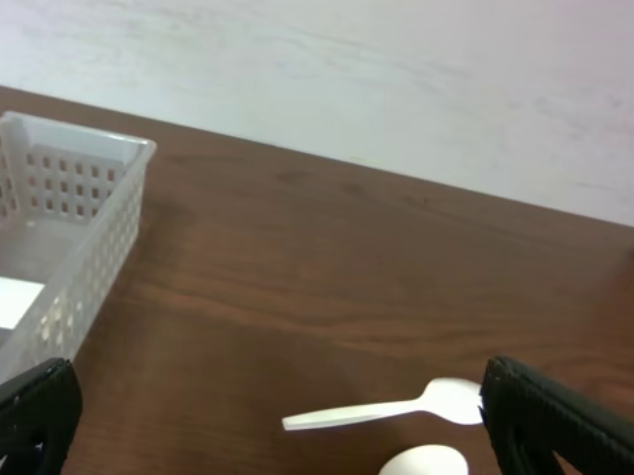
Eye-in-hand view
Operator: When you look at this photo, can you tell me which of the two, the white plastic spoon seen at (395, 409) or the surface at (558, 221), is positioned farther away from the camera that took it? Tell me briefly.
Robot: It's the surface at (558, 221).
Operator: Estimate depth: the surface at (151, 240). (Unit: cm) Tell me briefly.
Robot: Estimated at 37.7 cm.
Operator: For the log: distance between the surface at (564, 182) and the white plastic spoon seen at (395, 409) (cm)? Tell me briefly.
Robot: Somewhere around 50.6 cm.
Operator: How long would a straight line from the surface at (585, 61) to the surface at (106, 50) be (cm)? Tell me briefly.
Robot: Close to 60.8 cm.
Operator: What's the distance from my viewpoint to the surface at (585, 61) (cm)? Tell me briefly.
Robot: Approximately 56.3 cm.
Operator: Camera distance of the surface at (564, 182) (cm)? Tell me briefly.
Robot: That's 65.6 cm.
